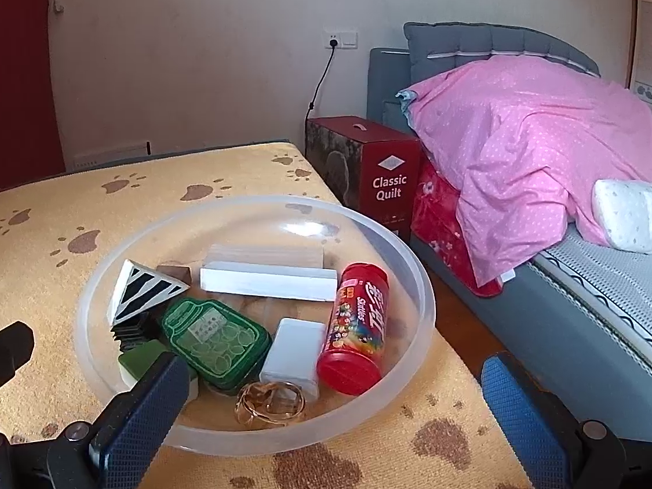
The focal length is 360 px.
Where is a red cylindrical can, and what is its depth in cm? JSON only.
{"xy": [350, 359], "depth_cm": 16.2}
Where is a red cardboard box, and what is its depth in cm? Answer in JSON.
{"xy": [369, 162], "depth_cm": 128.0}
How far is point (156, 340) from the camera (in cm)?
18.2
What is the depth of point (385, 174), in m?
1.33
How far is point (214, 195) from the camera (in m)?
0.37
